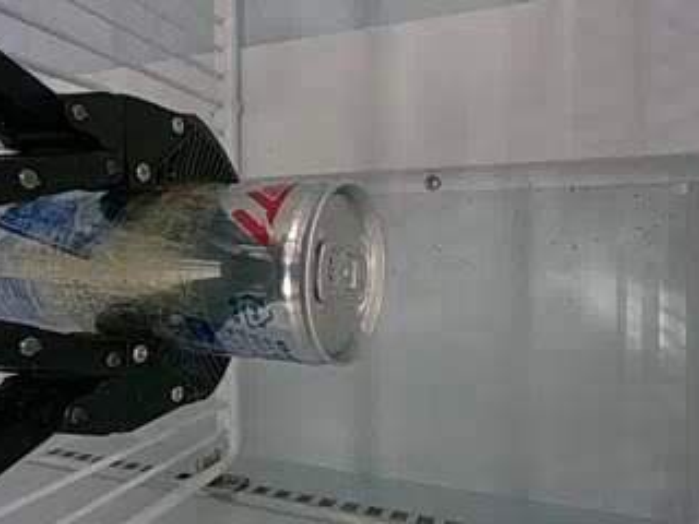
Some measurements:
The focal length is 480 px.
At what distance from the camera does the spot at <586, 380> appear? 24.6 cm
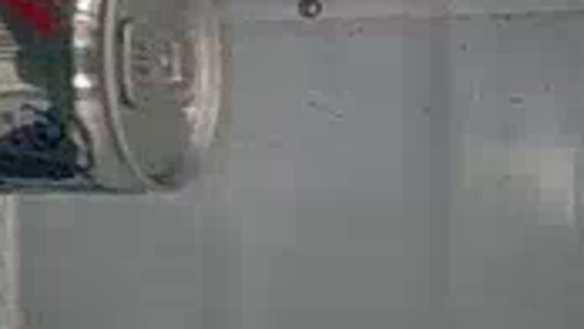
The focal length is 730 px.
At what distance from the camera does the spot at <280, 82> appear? 29.6 cm
